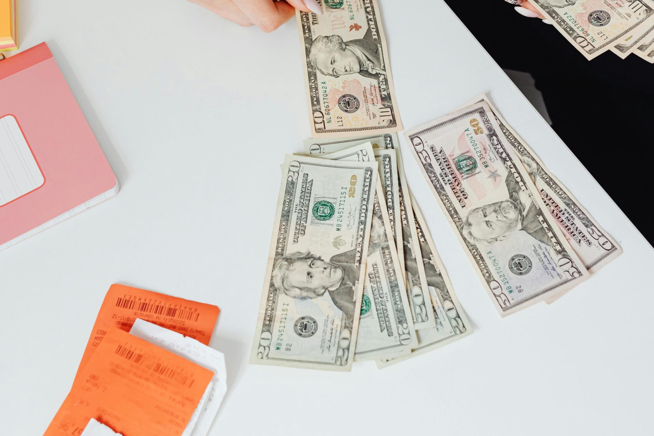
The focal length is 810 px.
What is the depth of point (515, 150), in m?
0.594
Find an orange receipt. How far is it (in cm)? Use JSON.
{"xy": [152, 313], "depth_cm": 55.8}
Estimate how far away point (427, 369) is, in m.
0.535
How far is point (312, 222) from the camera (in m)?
0.579
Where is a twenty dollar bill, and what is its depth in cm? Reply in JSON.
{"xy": [316, 265], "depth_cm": 57.0}
